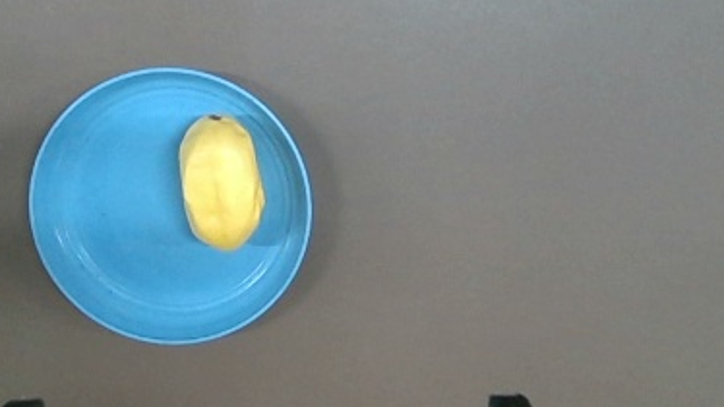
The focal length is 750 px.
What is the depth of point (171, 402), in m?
0.568
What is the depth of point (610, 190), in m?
0.544
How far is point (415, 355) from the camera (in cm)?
56.3
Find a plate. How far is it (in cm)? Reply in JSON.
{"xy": [122, 252], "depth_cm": 54.8}
